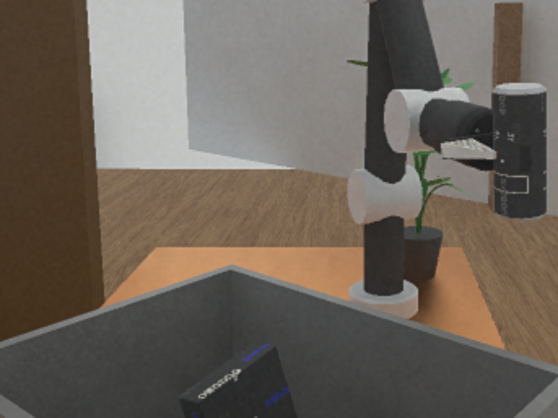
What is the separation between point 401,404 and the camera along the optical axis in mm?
655

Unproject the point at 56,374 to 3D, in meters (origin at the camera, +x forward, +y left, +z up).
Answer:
(0.672, 0.189, -0.142)

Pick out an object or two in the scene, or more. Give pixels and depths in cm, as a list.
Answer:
- can [519, 150]: 66.9 cm
- box [239, 412]: 60.8 cm

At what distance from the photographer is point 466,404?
1.977 ft

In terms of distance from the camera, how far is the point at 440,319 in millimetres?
1056

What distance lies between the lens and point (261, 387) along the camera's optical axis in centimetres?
62.2

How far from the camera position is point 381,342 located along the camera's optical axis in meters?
0.658

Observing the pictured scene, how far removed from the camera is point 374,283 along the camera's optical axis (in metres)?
1.061

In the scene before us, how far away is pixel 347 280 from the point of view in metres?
1.229

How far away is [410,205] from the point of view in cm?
102.6
